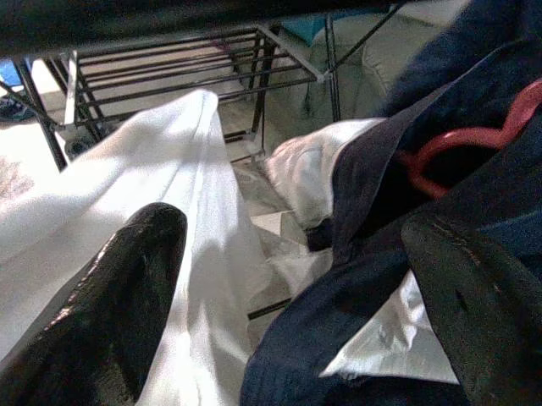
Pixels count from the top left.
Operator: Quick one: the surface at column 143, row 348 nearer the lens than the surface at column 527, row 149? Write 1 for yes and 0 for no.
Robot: 1
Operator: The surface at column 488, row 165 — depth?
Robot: 0.118 m
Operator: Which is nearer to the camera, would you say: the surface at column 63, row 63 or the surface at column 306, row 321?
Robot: The surface at column 306, row 321
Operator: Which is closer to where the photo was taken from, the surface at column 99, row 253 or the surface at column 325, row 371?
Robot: The surface at column 99, row 253
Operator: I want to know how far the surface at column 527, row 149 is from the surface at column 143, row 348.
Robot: 0.126 m
